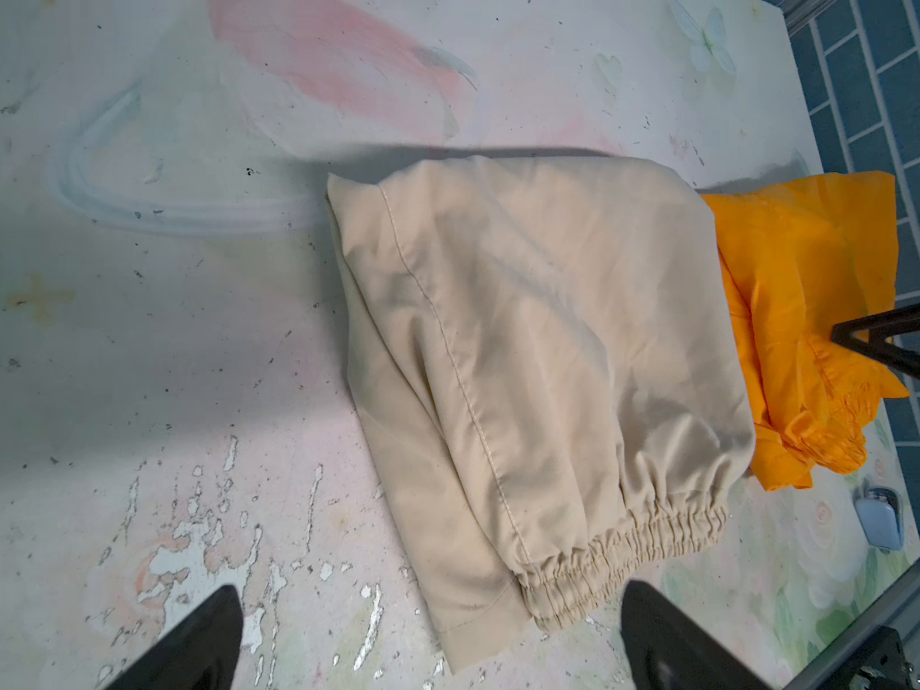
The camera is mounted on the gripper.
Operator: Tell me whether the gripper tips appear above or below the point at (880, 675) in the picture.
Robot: above
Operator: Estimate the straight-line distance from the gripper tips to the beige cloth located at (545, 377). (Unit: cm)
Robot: 14.6
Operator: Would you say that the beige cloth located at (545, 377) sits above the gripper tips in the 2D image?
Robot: yes
